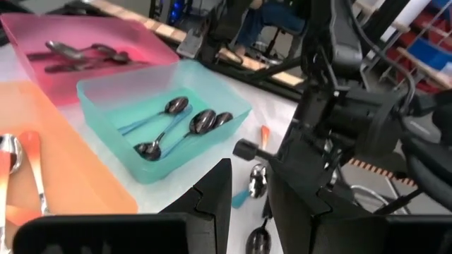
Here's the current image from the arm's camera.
(1) Would the claim 'the thin spoon at (148, 149) sits to the left of the dark spoon at (259, 238) from the camera's view' be a mistake?
Solution: no
(2) Project the centers of the thin spoon at (148, 149) and the orange-handled spoon at (29, 137) onto the image's horizontal axis. Which end of the resulting interval, left or right, comes from the orange-handled spoon at (29, 137)?
Solution: left
